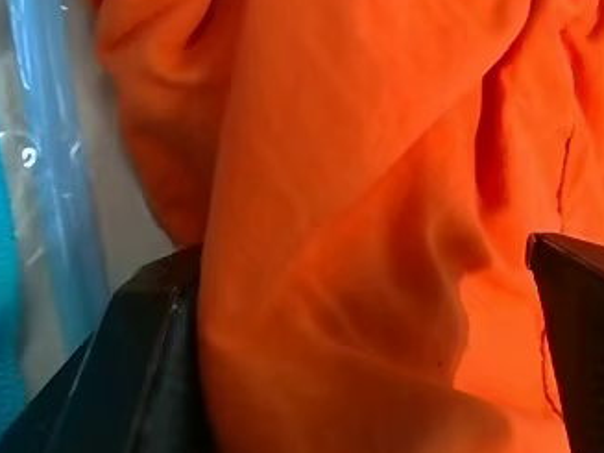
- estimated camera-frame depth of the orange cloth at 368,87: 9.1 centimetres.
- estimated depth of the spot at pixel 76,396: 6.7 centimetres.
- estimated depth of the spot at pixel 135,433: 6.5 centimetres.
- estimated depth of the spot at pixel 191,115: 9.1 centimetres.
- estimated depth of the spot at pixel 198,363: 8.0 centimetres.
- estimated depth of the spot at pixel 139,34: 8.9 centimetres.
